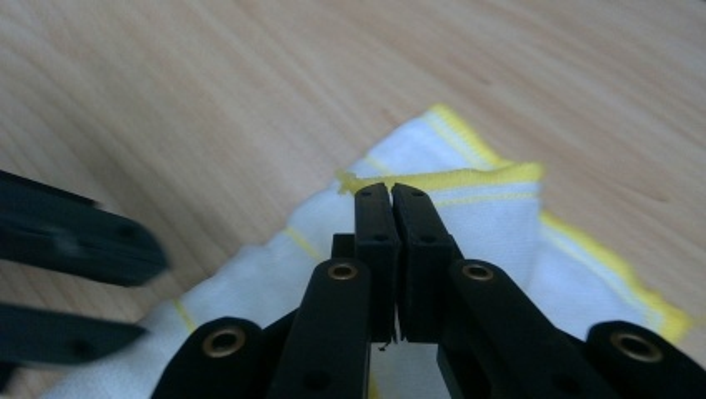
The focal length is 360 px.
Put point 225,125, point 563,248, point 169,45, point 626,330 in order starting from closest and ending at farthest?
point 626,330 → point 563,248 → point 225,125 → point 169,45

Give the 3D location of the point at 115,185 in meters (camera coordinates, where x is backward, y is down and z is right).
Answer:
(-0.146, -0.006, -0.096)

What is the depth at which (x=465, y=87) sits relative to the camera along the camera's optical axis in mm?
190

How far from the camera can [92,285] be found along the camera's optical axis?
12.7 cm

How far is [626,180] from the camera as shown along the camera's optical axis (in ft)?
0.55

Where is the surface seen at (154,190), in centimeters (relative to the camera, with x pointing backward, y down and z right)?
(-14.6, -0.4, -8.0)

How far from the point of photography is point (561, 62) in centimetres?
20.7

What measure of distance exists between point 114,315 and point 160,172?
58 millimetres

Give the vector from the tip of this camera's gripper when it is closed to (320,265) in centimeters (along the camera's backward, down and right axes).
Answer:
(3.9, 0.7, -1.5)

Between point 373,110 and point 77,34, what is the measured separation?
0.520 ft

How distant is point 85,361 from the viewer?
70 millimetres

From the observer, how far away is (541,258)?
13.3cm

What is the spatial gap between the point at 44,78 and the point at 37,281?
10.3 cm

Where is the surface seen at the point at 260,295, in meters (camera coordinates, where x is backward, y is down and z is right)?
(-0.107, 0.029, -0.027)

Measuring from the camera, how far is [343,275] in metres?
0.07

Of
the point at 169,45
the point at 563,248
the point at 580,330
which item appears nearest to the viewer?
the point at 580,330

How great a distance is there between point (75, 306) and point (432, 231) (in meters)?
0.12

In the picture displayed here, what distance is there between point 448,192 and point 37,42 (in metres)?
0.21

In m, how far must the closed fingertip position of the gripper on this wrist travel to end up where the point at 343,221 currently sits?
0.02

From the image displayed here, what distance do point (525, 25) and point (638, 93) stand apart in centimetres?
7.4

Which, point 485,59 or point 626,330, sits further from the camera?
point 485,59

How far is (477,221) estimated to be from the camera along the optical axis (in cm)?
13.3

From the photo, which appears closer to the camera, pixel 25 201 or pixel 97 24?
pixel 25 201

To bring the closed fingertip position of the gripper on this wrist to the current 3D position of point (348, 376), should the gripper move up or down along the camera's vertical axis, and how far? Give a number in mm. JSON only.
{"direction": "down", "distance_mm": 17}

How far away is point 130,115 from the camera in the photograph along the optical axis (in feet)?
0.54

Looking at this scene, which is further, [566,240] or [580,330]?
[566,240]

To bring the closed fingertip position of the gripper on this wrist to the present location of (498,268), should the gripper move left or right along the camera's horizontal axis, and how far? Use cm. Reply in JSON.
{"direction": "right", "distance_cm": 2.0}
